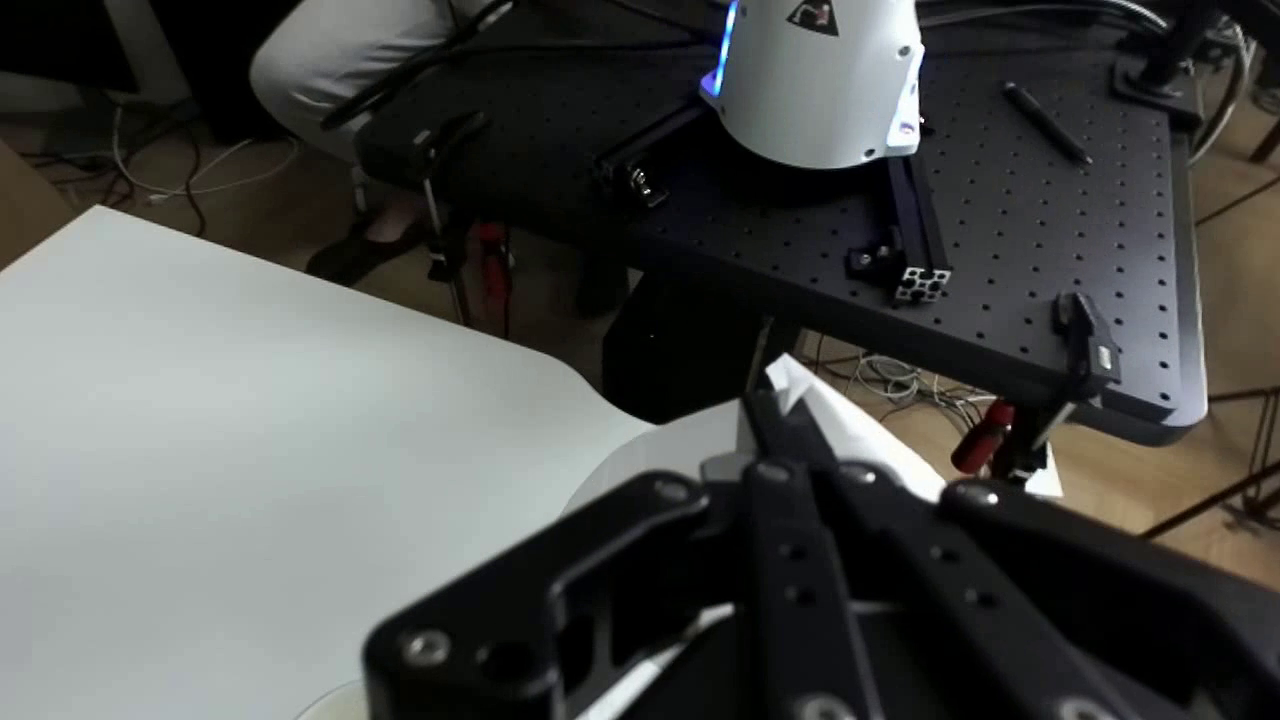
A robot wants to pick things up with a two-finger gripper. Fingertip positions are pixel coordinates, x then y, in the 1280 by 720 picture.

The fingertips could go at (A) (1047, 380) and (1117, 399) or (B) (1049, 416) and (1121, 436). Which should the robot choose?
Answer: A

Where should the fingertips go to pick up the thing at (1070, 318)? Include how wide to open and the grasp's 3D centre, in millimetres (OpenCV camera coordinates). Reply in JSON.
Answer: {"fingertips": [[1029, 328], [1137, 396]], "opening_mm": 77, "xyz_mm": [294, -2, 493]}

